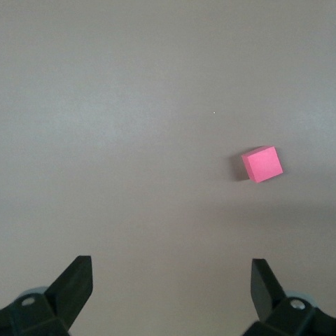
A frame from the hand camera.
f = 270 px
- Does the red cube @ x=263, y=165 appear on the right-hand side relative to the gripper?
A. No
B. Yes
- B. Yes
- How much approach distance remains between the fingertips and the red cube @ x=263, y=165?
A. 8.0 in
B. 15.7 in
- B. 15.7 in
